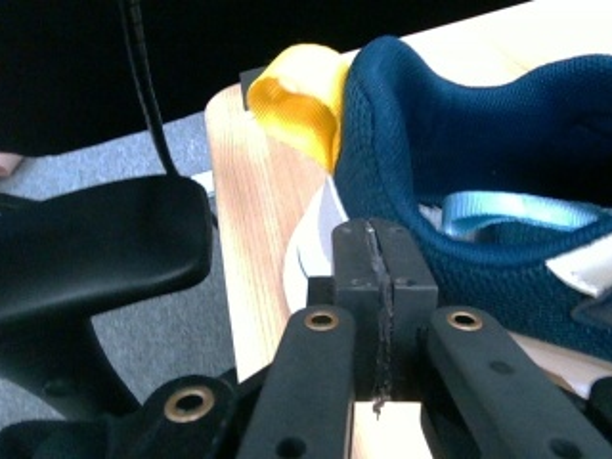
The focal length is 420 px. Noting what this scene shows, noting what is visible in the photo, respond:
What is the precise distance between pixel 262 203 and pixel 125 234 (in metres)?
0.09

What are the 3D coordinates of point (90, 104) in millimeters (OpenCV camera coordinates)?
(-529, -309, 1054)

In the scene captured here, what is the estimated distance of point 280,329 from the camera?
178 millimetres

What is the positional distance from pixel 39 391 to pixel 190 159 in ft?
3.22

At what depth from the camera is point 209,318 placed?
93.2cm

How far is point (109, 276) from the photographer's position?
237 millimetres

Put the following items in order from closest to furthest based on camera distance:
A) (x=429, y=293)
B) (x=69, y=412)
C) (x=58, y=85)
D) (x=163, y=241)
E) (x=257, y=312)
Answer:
(x=429, y=293)
(x=257, y=312)
(x=163, y=241)
(x=69, y=412)
(x=58, y=85)

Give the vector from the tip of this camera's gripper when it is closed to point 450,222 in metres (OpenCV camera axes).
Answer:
(0.030, -0.008, 0.017)

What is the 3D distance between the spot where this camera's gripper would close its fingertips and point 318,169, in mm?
127

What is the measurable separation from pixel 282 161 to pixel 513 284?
169 millimetres

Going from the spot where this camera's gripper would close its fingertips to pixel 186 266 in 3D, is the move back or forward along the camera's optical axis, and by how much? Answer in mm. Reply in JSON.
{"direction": "forward", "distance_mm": 127}

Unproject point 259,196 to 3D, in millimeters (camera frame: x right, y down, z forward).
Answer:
(-25, -18, 229)

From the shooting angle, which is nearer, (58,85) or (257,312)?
(257,312)

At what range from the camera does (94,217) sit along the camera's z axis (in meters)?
0.27

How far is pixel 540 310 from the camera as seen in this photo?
3.74 inches

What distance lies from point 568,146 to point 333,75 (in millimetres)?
80

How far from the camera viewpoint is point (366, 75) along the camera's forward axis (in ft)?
0.35

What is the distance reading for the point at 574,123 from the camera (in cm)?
12.0

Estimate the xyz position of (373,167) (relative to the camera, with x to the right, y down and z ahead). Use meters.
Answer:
(0.018, -0.016, 0.106)

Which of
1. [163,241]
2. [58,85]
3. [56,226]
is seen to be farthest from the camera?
[58,85]

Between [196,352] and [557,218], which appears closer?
[557,218]

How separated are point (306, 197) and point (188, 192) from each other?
91mm

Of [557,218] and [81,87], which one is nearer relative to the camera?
[557,218]

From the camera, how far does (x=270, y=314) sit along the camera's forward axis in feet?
0.60

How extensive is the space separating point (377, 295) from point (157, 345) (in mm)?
942

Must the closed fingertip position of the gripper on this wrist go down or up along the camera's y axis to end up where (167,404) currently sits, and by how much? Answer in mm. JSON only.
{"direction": "down", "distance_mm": 17}

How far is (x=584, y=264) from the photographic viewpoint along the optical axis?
0.08 metres
